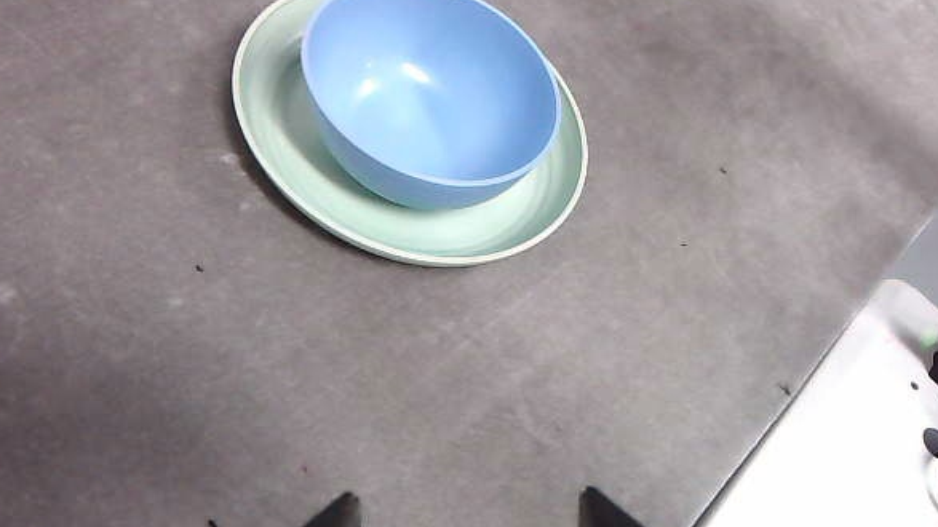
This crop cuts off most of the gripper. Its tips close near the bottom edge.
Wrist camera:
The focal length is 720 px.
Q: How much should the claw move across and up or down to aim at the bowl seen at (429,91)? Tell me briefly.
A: 27 millimeters left and 57 millimeters up, roughly.
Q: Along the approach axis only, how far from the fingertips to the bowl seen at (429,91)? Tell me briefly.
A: Roughly 356 millimeters.
